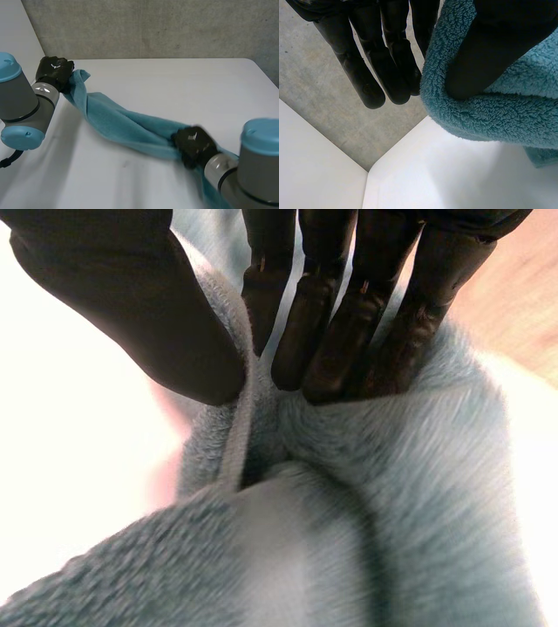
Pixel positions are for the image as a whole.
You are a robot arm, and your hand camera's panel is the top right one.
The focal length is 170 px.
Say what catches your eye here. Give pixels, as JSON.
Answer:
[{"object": "towel", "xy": [497, 118]}]

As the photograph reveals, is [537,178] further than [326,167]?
No

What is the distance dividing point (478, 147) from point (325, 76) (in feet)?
1.692

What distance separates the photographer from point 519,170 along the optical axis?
23.6 centimetres

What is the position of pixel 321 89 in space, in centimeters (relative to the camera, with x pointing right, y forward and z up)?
(-32.7, 57.0, 5.4)

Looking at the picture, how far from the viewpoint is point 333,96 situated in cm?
58.1

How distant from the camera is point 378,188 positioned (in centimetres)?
48.7

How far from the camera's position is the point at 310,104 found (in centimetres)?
57.5

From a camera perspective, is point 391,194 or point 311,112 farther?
point 311,112

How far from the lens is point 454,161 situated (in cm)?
34.6

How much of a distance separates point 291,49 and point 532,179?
26.89 inches

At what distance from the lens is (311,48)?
539 mm

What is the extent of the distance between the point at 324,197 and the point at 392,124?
309mm

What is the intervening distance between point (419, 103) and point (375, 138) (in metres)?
0.214

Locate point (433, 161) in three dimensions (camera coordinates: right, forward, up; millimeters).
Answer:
(35, 396, -129)

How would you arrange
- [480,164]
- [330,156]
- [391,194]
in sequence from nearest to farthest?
[480,164]
[391,194]
[330,156]

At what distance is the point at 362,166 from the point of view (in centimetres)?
64.4

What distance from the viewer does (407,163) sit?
1.566 feet
